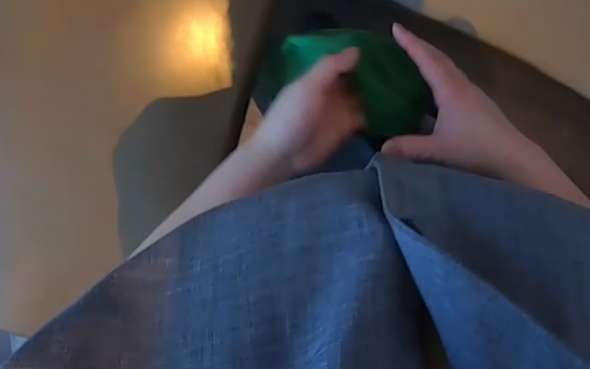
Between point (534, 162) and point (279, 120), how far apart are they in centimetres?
21.3

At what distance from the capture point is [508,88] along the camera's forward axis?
1.259 metres

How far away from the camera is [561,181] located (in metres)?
0.343

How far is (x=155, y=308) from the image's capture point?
0.204m

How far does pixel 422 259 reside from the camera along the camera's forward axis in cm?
17.9

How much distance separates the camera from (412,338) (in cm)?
18.2

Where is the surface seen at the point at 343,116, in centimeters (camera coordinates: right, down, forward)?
(4.1, -5.8, 39.6)

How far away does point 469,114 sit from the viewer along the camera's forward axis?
357 mm

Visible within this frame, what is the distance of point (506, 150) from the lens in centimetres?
35.1

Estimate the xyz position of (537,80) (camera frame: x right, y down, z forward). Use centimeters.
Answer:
(74.2, -33.1, 126.4)

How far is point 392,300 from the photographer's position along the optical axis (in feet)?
0.607

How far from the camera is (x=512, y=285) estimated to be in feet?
0.602

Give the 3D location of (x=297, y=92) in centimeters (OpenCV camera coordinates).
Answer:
(0.2, -7.2, 35.9)
